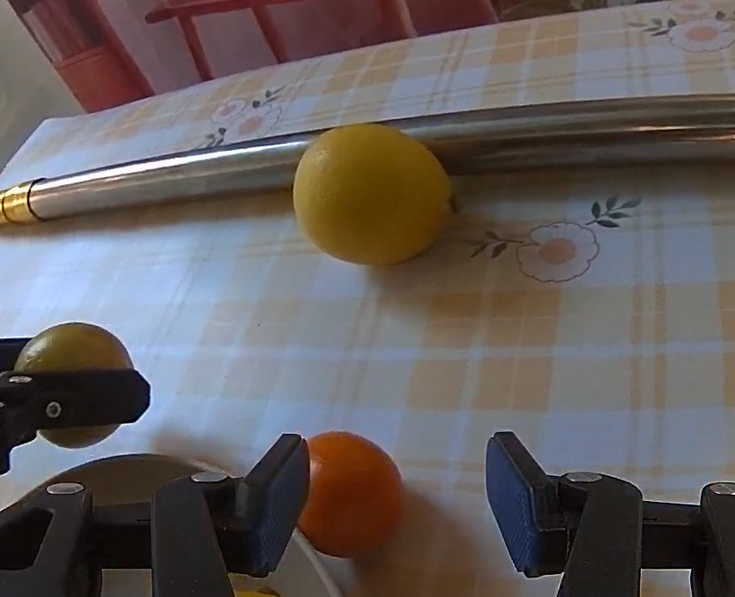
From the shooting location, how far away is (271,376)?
10.05 inches

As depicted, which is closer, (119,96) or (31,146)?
(31,146)

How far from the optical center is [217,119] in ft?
1.373

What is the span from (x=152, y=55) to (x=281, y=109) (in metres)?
0.571

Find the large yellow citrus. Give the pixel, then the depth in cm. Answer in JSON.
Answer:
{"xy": [371, 193], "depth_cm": 23.5}

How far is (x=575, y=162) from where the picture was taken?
24.5 cm

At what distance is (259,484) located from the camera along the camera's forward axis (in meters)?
0.102

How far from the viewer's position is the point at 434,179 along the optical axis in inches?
9.40

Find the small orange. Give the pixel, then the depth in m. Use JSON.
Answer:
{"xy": [353, 502], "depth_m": 0.175}

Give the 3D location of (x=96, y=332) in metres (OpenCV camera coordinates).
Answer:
(-0.100, 0.012, 0.229)

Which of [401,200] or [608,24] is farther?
[608,24]

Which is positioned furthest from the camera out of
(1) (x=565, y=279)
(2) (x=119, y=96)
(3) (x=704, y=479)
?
(2) (x=119, y=96)

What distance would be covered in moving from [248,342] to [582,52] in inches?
8.81

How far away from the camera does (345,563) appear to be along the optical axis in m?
0.193

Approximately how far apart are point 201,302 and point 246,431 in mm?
81

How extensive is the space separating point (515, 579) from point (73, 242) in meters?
0.336

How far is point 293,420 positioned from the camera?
23.7 cm

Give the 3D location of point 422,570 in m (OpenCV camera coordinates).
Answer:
(0.016, 0.080, 0.182)

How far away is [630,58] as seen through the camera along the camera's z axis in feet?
0.978

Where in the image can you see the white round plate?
(331, 577)
